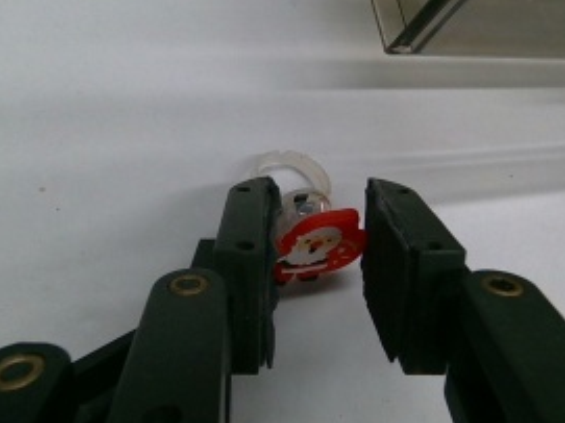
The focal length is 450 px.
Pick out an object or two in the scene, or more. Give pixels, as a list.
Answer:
- Santa ring (317, 244)

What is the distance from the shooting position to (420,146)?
0.138 meters

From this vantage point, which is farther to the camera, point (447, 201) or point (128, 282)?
point (447, 201)

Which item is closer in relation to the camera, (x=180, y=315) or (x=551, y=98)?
(x=180, y=315)

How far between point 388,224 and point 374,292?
19 millimetres

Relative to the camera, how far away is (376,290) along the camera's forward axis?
0.094m

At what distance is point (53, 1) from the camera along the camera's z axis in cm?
12.2

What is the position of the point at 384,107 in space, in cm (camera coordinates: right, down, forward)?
(3.1, -3.2, 13.9)

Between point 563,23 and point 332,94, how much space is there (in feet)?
0.198

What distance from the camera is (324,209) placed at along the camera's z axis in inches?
3.96

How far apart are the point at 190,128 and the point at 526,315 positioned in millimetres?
89

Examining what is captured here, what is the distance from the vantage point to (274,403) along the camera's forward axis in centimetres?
10.1

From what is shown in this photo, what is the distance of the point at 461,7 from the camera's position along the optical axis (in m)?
0.090

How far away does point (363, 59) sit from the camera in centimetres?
14.4

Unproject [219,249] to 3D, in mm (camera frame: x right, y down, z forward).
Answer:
(-11, 6, 77)

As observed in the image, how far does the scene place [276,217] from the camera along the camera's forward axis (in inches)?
3.86

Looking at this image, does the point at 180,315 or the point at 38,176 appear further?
the point at 38,176

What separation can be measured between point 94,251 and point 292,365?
5.2cm
